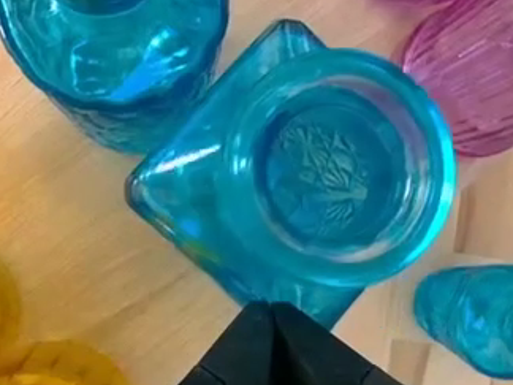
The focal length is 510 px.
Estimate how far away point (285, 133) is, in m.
0.110
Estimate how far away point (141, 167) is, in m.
0.129
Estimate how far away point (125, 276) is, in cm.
21.9
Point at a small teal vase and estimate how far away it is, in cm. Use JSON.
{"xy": [110, 10], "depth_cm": 12.4}
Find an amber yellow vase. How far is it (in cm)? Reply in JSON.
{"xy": [57, 384], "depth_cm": 17.3}
